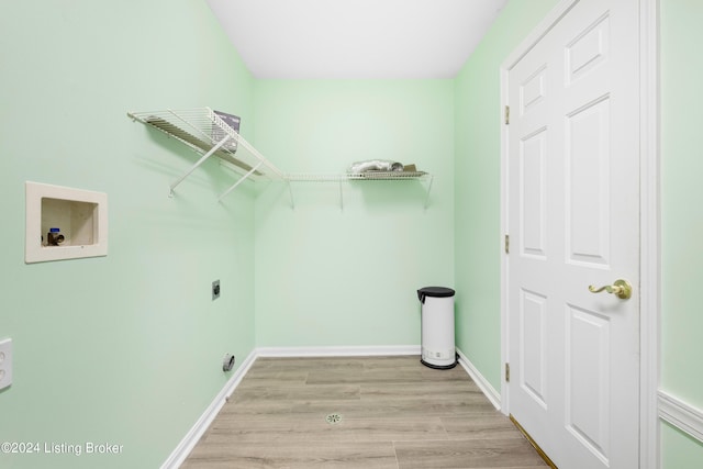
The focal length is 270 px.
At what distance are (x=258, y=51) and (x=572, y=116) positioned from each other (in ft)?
7.03

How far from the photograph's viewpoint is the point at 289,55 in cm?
216

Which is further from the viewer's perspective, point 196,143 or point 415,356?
point 415,356

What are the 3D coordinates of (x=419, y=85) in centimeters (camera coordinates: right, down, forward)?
(62, -138, 250)

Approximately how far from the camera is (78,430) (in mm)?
850

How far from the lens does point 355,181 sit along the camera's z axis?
98.1 inches

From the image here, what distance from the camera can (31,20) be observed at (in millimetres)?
715

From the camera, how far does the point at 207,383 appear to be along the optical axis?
1.64 meters

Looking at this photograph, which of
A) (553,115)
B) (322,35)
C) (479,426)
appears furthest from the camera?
(322,35)

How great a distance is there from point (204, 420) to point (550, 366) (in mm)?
1921

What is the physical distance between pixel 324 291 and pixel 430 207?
49.5 inches

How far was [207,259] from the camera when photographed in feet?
5.42

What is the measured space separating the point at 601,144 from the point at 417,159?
1.53 m

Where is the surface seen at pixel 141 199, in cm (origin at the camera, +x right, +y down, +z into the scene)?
(-86, -14, 111)

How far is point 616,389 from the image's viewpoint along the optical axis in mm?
1020

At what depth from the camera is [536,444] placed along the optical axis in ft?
4.73

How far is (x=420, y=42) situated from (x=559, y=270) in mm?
1827

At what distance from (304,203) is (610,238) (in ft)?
6.78

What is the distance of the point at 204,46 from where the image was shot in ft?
5.28

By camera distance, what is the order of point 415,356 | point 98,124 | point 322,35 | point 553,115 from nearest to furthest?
point 98,124, point 553,115, point 322,35, point 415,356

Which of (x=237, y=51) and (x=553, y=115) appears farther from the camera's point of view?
(x=237, y=51)

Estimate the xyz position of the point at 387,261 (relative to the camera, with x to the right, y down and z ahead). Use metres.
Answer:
(0.33, 0.26, 2.52)

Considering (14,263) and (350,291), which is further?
(350,291)
